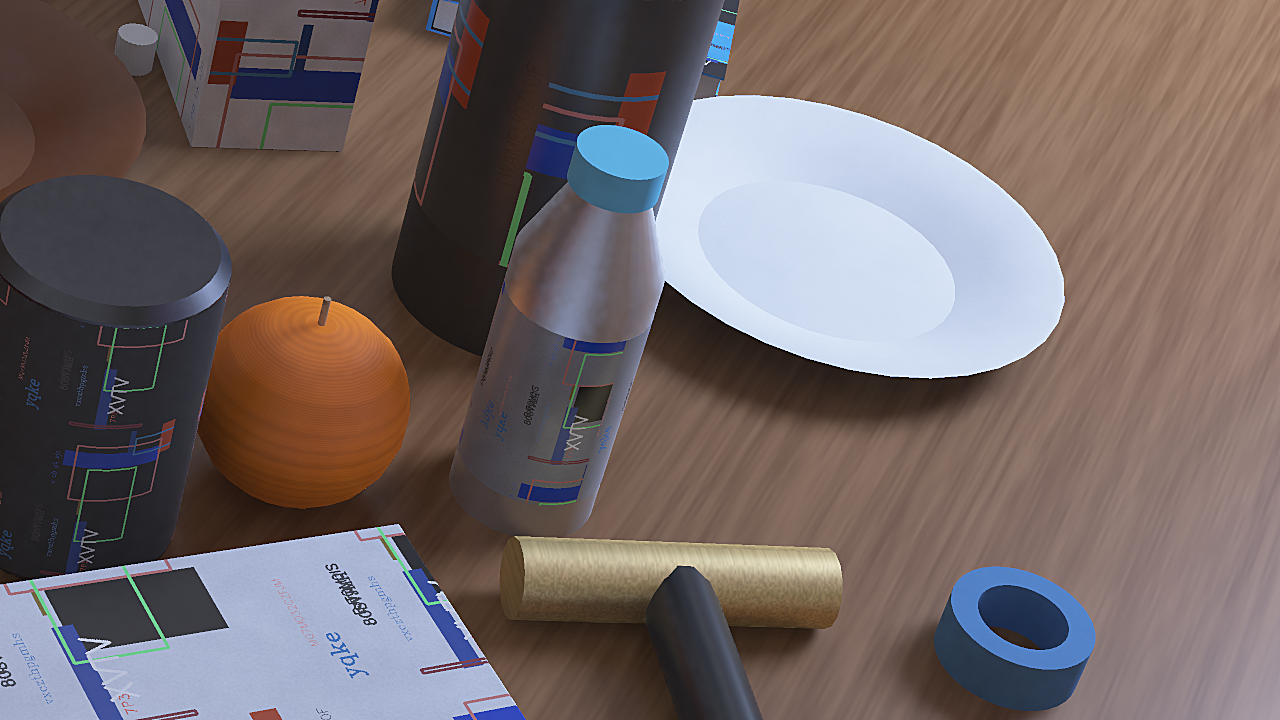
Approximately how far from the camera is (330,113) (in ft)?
3.966

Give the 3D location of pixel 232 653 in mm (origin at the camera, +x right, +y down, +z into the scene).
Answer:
(-115, 83, 901)

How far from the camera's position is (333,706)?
89.4 centimetres

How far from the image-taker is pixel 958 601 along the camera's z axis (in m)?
1.066

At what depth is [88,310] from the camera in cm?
92.4

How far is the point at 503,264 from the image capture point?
1117 millimetres

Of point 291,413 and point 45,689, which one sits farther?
point 291,413

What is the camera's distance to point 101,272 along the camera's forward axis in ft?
3.073

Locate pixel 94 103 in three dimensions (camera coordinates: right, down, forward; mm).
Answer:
(-202, -95, 1180)

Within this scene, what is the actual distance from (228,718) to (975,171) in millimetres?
517

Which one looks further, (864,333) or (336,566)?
(864,333)

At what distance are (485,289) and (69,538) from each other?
0.688 feet

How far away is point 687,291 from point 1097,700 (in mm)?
220

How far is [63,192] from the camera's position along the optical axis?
96.4cm

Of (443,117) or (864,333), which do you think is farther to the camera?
(864,333)

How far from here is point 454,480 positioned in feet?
3.518

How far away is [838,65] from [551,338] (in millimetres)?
394
